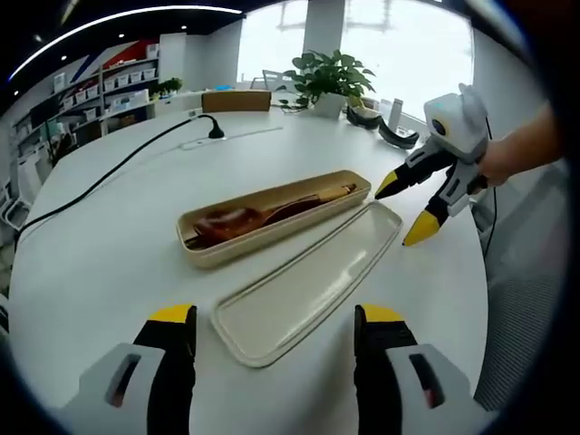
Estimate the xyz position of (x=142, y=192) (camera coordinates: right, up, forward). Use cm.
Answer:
(-19.6, 3.7, 21.7)

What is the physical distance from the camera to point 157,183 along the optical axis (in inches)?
9.32

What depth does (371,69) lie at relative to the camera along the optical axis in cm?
169.5

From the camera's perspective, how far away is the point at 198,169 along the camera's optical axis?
277 millimetres

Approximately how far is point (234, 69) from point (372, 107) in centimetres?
359.3

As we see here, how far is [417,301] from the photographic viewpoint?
135 mm

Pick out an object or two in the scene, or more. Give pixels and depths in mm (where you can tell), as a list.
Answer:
- single open cutlery case (273, 217): 177 mm
- round white table (100, 264)

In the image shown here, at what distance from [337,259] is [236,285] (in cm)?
9.2

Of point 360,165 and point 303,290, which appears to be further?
point 360,165

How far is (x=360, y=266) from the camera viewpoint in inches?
6.47

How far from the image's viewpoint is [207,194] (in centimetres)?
22.6

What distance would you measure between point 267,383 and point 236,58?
494.7cm

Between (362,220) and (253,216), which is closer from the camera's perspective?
(253,216)

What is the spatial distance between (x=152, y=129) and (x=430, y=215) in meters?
0.750

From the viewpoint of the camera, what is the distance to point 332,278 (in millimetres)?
152

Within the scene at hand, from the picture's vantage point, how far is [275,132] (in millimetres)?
468

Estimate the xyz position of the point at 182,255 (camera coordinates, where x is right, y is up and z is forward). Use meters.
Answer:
(-0.088, -0.032, 0.153)

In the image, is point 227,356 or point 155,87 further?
point 155,87
